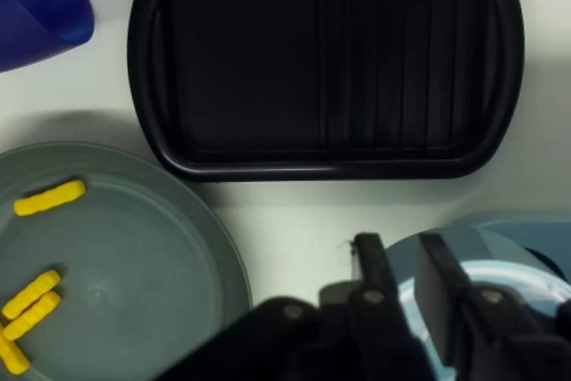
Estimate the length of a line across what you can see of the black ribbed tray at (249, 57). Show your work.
True size: about 26.1 cm
Opposite edges: (127, 60), (523, 56)
Apparent size = sqrt((523 - 127)^2 + (60 - 56)^2) = 396 px
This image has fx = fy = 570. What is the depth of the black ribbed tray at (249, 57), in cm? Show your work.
Distance = focal length * true size / apparent size = 570 * 26.1 / 396 = 37.6 cm
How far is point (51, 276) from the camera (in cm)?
44.3
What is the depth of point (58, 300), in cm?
44.9
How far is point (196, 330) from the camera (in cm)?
45.4
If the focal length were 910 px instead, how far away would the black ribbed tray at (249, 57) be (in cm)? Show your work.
Distance = focal length * true size / apparent size = 910 * 26.1 / 396 = 60.0 cm
